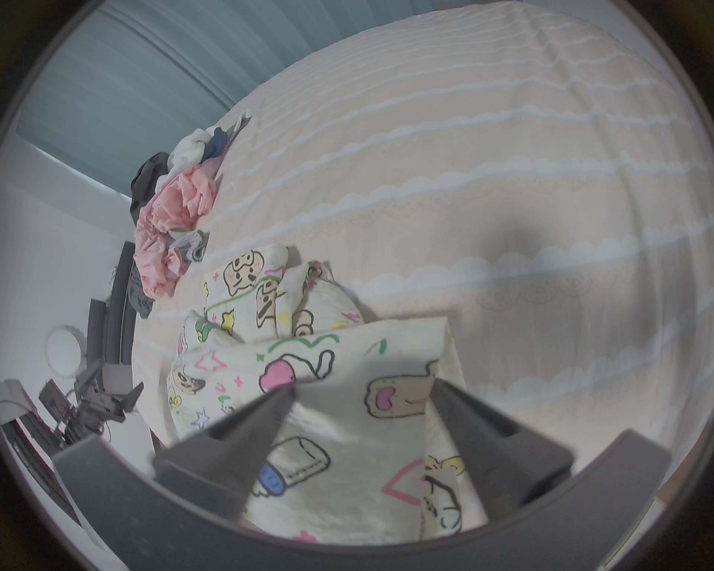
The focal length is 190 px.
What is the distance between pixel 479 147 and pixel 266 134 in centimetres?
38.1

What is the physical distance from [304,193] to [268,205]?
0.058m

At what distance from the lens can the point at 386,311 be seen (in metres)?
0.127

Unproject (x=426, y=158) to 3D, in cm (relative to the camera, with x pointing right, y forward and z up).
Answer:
(6.0, 14.3, 10.9)

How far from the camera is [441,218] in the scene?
0.416 feet

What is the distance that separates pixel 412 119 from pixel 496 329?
0.214 metres

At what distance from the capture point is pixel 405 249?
13.2cm

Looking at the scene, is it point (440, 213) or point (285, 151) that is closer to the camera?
point (440, 213)

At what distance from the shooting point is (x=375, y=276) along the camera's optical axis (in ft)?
0.448

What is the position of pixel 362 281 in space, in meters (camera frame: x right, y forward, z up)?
(0.004, 0.140, 0.003)

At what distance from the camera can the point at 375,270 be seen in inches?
5.42

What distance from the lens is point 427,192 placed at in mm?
135

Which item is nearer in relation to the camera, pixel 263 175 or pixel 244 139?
pixel 263 175

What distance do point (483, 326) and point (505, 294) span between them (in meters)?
0.024

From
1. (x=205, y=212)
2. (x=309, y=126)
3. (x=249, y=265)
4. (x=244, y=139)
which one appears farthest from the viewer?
(x=244, y=139)

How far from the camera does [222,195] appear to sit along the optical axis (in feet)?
0.975

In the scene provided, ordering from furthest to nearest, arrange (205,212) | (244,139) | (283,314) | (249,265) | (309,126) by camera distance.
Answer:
(244,139)
(205,212)
(309,126)
(249,265)
(283,314)

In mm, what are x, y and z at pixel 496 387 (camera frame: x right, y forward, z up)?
(82, 90, -60)

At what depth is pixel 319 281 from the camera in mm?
144

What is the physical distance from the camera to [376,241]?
0.143 metres

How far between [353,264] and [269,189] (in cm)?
17.7

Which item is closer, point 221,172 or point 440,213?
point 440,213

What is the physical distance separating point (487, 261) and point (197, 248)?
15.07 inches
